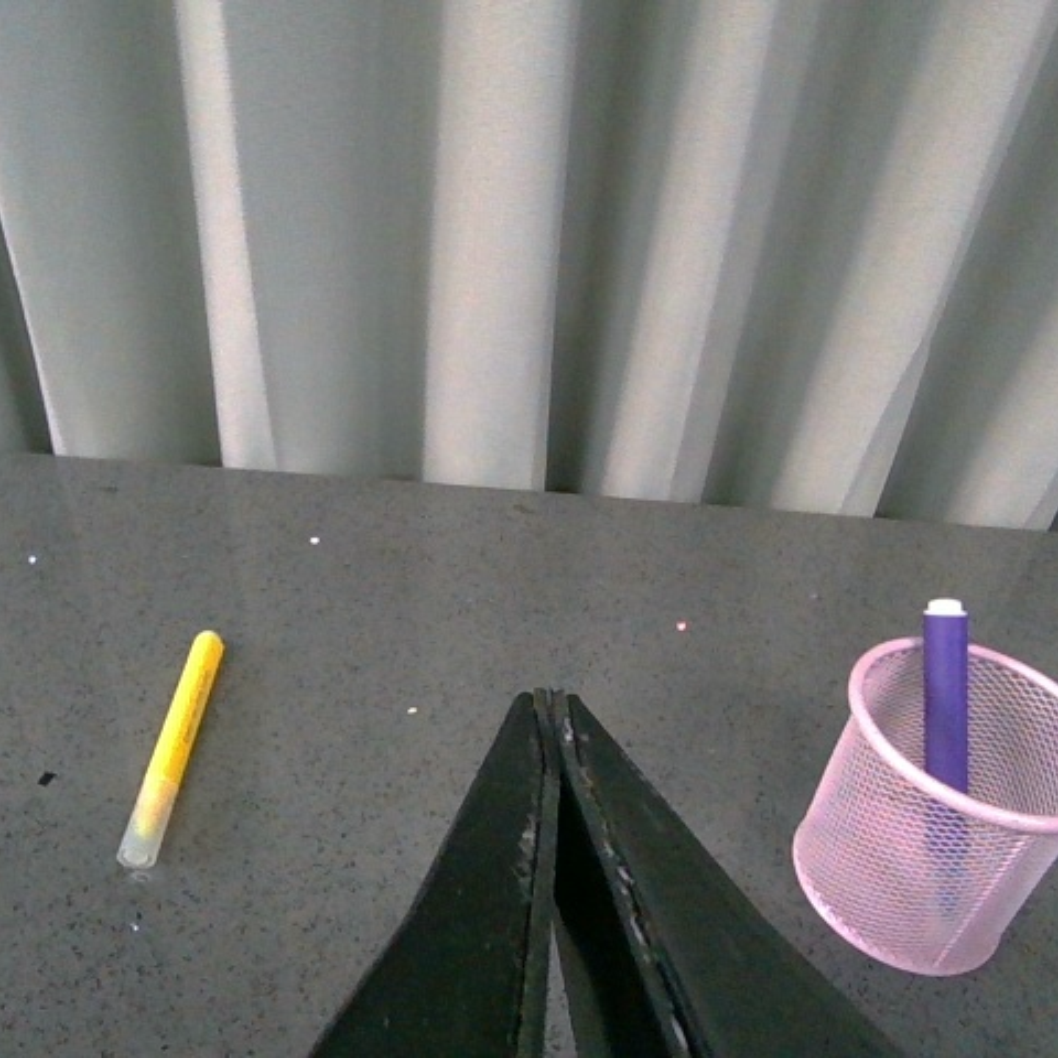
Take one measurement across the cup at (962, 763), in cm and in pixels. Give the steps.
Actual span: about 12.4 cm
Edge pixels: (826, 921), (1040, 675)
Span in the image = sqrt((1040 - 826)^2 + (921 - 675)^2) = 326 px
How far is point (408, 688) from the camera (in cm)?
44.8
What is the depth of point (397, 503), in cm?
60.4
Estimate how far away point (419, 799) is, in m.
0.389
